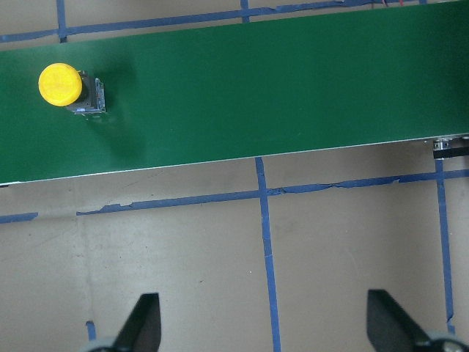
In the direction the gripper is pointing, how far off is the yellow button? No need to be exact. -> 174 mm.
Using the camera on my hand, how far up or down is the green conveyor belt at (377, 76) from where I point? No need to be exact. -> Up 143 mm.
From the wrist camera's point of view, how high or low is the yellow button relative to the gripper's aim? No need to be exact. -> Up 122 mm.
